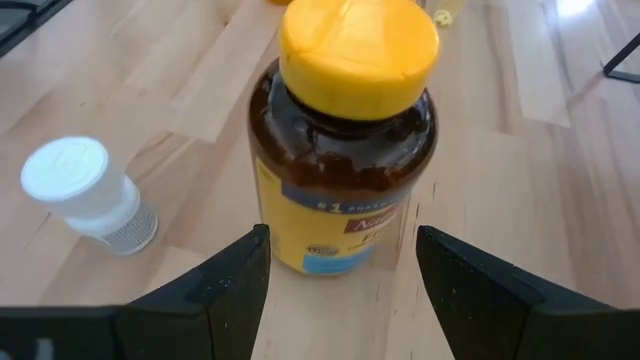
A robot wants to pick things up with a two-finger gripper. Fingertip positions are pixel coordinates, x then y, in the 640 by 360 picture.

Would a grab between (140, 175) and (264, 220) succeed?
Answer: No

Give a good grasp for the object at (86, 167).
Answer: [[43, 239], [146, 166]]

